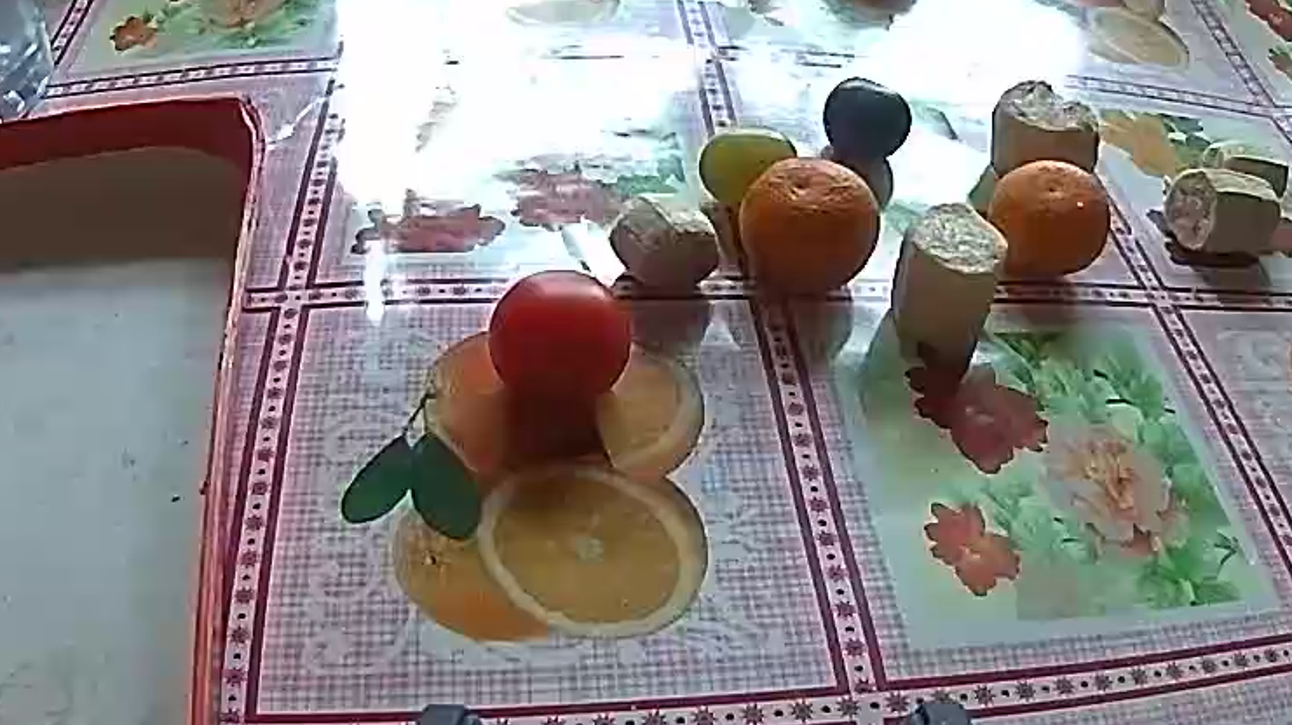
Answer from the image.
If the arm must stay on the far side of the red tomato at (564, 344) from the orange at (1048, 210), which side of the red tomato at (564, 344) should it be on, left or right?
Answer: Left
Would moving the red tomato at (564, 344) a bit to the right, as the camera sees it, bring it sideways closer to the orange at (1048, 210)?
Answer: Yes
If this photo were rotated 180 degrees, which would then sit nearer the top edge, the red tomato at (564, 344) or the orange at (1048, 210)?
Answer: The red tomato
